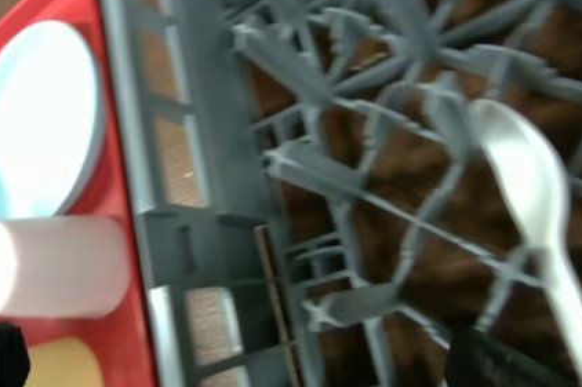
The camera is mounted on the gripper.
Check the distance from my fingertips to the white spoon @ (535, 204). Report lengths in millimeters. A rough figure will do.
123 millimeters
